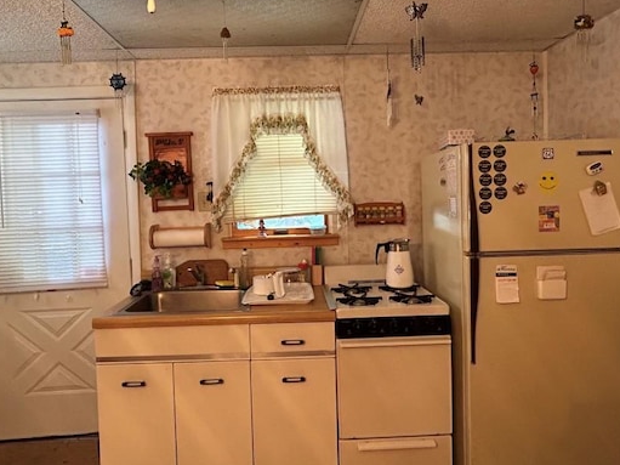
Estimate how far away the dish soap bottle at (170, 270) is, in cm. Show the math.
Edge pixels: (167, 251), (170, 289)
True size ≈ 22.3 cm
Apparent size = √((170 − 167)² + (289 − 251)²) = 38 px
Focal length ≈ 470 px
Depth = focal length × true size ÷ apparent size = 470 × 22.3 ÷ 38 = 275.8 cm
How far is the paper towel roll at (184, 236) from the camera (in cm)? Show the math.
Edge pixels: (148, 237), (211, 236)
True size ≈ 37.3 cm
Apparent size = √((211 − 148)² + (237 − 236)²) = 63 px
Depth = focal length × true size ÷ apparent size = 470 × 37.3 ÷ 63 = 278.3 cm
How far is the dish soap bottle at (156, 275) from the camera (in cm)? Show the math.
Edge pixels: (156, 254), (157, 291)
True size ≈ 21.7 cm
Apparent size = √((157 − 156)² + (291 − 254)²) = 37 px
Depth = focal length × true size ÷ apparent size = 470 × 21.7 ÷ 37 = 275.6 cm
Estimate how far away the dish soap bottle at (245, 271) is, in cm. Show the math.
Edge pixels: (243, 248), (246, 289)
True size ≈ 25.0 cm
Apparent size = √((246 − 243)² + (289 − 248)²) = 41 px
Depth = focal length × true size ÷ apparent size = 470 × 25.0 ÷ 41 = 286.6 cm
